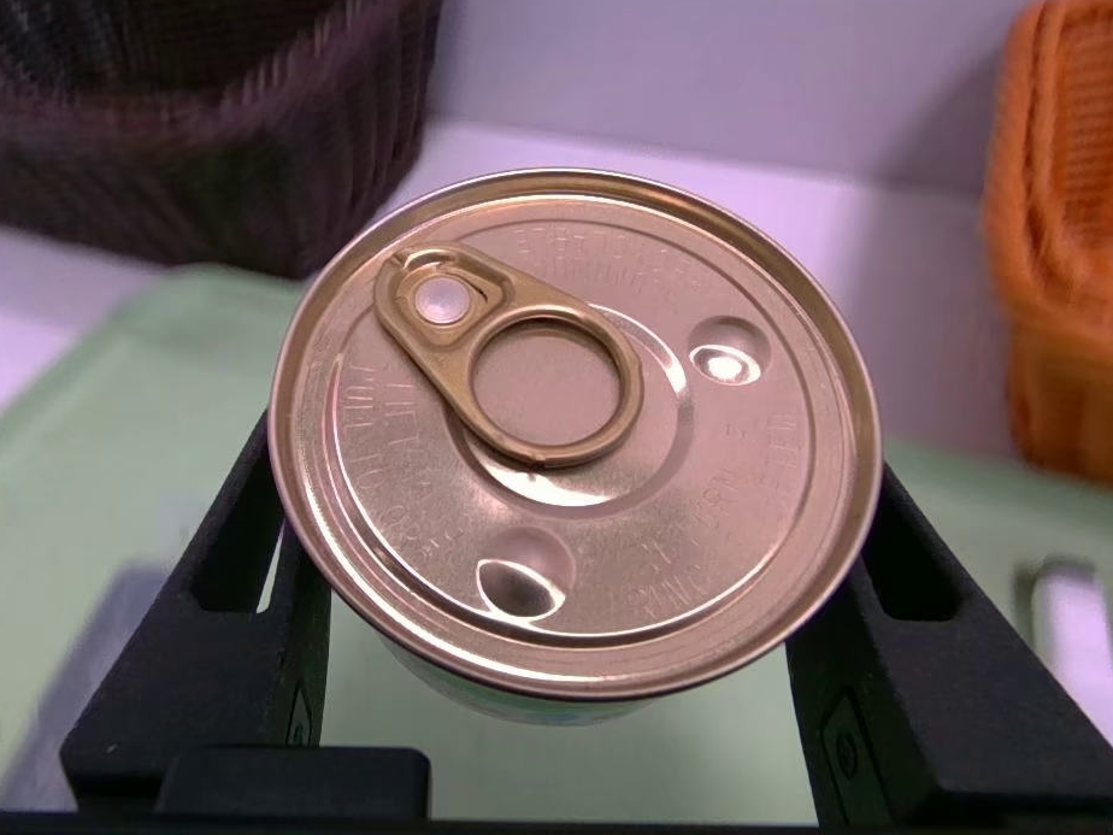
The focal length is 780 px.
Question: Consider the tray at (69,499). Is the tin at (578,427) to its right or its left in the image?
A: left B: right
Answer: B: right

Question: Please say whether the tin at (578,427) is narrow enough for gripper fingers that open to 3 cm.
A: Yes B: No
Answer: B: No

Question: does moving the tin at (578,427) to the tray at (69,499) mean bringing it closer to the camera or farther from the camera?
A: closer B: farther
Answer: B: farther

